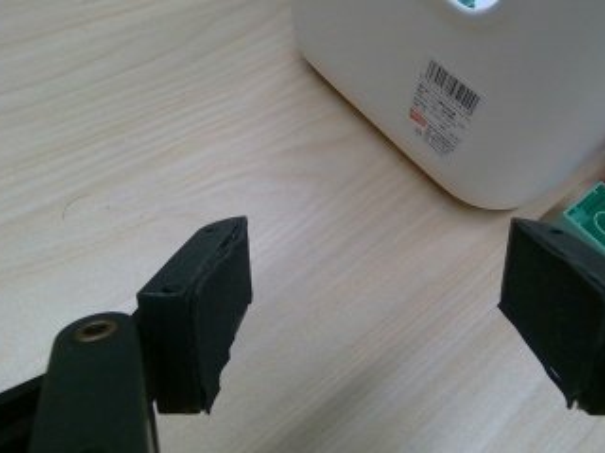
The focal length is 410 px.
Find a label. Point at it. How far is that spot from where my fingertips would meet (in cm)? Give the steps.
Where the fingertips would meet: pixel (378, 253), depth ≈ 11.4 cm
Label: pixel (445, 102), depth ≈ 15.6 cm
Ahead = object depth − fingertip depth = 15.6 − 11.4 = 4.2 cm
Right of the fingertips ≈ 2.9 cm
Down from the fingertips ≈ -5.5 cm
Total distance = √(ahead² + right² + down²) = √(4.2² + 2.9² + (-5.5)²) = 7.5 cm
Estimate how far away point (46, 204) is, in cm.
17.4
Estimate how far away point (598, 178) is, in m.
0.217
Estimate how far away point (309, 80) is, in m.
0.232
